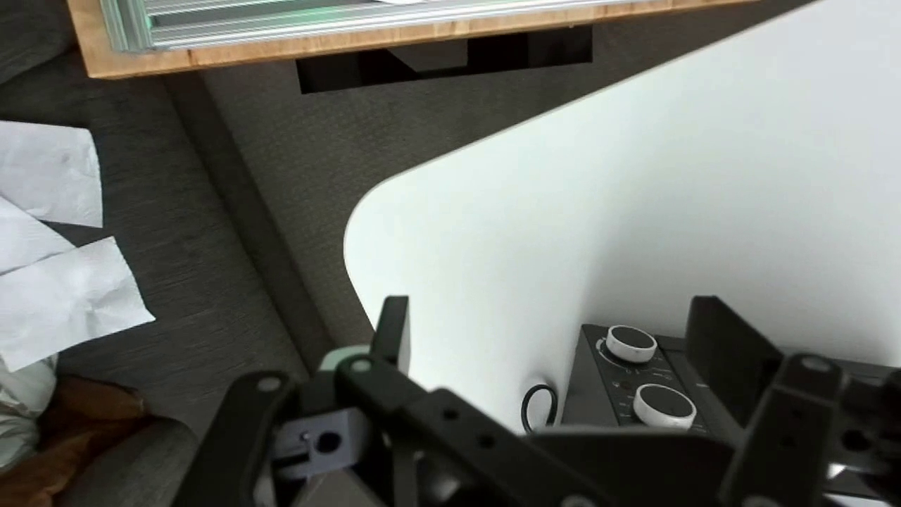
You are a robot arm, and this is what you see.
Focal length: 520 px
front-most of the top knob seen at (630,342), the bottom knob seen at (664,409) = the bottom knob
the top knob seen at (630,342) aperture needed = 41 mm
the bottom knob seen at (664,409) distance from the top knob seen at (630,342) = 86 mm
